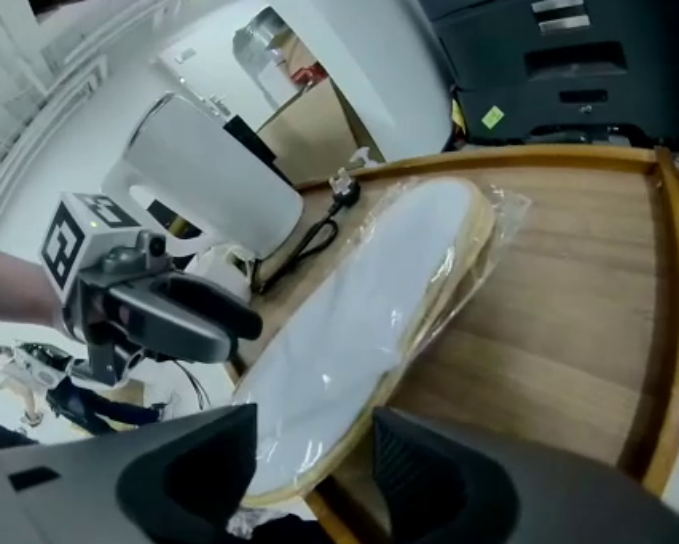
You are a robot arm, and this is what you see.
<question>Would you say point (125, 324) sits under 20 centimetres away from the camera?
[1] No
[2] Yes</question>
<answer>[2] Yes</answer>
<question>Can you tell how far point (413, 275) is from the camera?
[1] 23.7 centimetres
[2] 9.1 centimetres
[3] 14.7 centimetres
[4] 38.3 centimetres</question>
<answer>[3] 14.7 centimetres</answer>
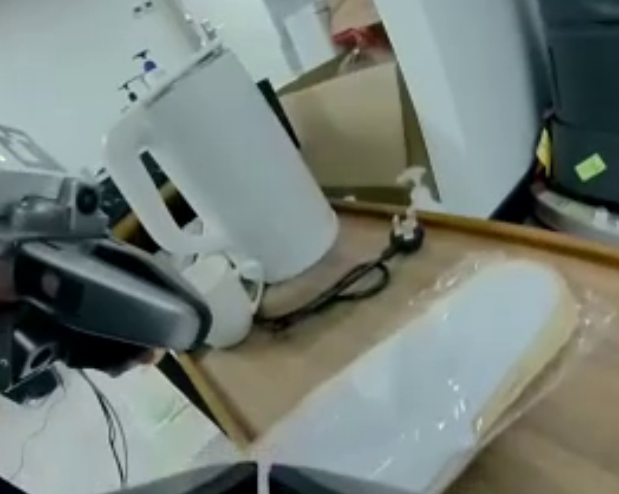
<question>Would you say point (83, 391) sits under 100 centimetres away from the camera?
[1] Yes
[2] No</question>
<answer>[2] No</answer>
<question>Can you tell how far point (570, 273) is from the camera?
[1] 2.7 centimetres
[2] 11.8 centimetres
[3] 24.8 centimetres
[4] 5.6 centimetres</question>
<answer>[3] 24.8 centimetres</answer>
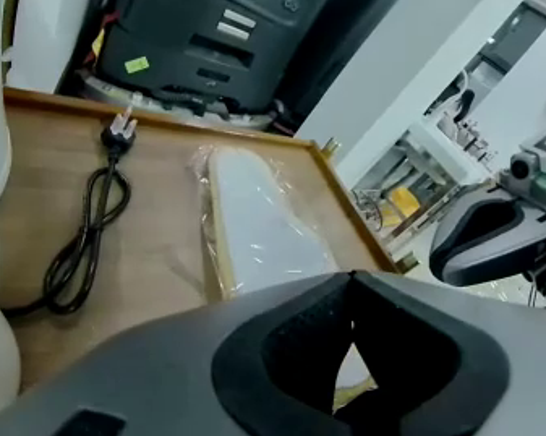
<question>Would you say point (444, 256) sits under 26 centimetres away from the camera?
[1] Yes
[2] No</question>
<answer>[1] Yes</answer>
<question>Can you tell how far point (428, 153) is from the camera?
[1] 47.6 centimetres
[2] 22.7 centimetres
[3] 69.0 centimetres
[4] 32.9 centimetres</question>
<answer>[3] 69.0 centimetres</answer>
